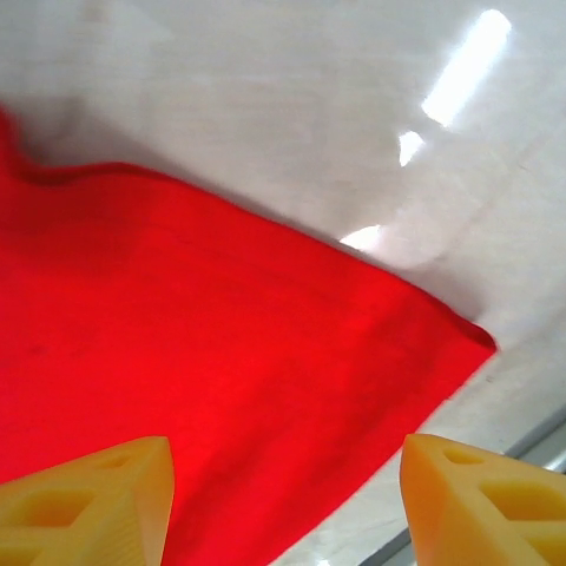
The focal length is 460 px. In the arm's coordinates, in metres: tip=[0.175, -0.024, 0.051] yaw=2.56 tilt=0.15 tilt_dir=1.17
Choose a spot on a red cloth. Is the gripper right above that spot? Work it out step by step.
Red cloth: at (96, 307)
Going straight down, the gripper lands at: (279, 318)
Error right in the image ≈ -0.050 m
Error up in the image ≈ 0.007 m
Image right, in the arm's axes = (cos(yaw), sin(yaw)) = (cos(2.56), sin(2.56)) = (-0.836, 0.549)
Image up, in the arm's axes = (-sin(yaw), cos(yaw)) = (-0.549, -0.836)
Move = error right · image right + error up · image up = -0.050 · (-0.836, 0.549) + 0.007 · (-0.549, -0.836) = (0.038, -0.033) m
Target = tip + move = (0.175, -0.024) + (0.038, -0.033) = (0.213, -0.057) m
Length of the move = √(0.038² + (-0.033)²) = 0.050 m
Lined up (within 0.02 m)? 0.050 ≥ 0.02, so no
